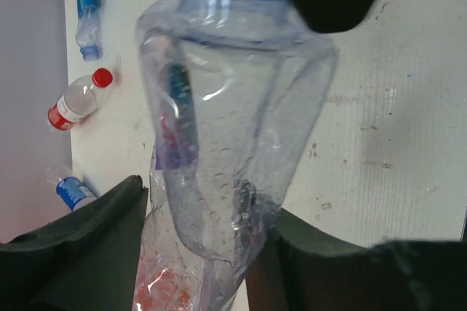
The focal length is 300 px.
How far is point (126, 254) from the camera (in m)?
0.110
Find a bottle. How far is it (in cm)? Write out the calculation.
Pixel: (76, 103)
Endpoints: (68, 88), (94, 110)
Size in pixels = √((94 − 68)² + (110 − 88)²) = 34 px
Actual size ≈ 6.1 cm
Depth = focal length × actual size / size in pixels = 300 × 6.1 / 34 = 53.8 cm
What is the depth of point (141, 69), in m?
0.492
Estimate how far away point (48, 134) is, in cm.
67.0
